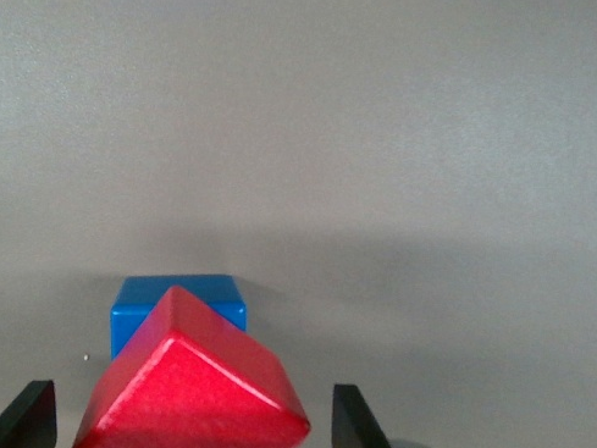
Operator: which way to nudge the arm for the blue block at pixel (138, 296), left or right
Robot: It's left for the blue block at pixel (138, 296).
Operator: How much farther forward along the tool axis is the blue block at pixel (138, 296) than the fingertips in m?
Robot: 0.026 metres ahead.
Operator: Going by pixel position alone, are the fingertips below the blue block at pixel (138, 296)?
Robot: Yes.
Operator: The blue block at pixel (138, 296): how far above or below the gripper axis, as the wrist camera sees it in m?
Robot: I'd say 0.029 metres up.
